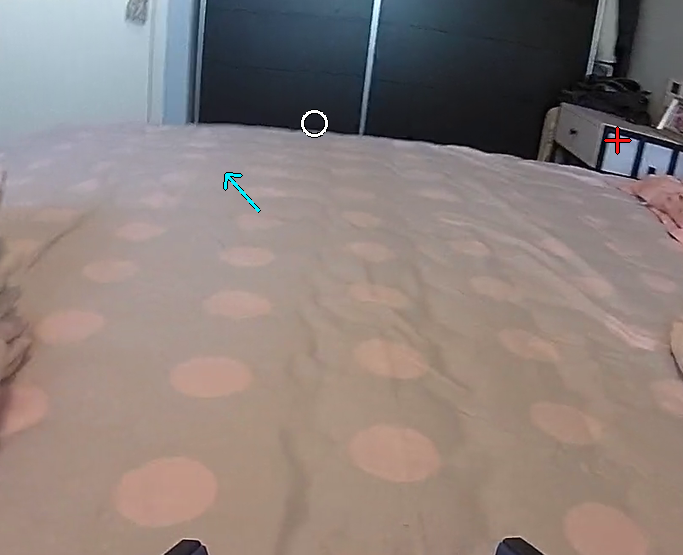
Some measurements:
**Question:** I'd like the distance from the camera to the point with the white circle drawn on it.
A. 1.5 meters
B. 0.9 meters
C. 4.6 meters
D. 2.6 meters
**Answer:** D.

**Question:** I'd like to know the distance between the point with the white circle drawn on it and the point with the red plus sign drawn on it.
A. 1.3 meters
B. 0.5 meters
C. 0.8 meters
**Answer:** A.

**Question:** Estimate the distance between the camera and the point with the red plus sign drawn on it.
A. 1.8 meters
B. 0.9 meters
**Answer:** A.

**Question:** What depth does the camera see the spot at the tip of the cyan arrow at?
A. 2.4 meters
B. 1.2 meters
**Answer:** B.

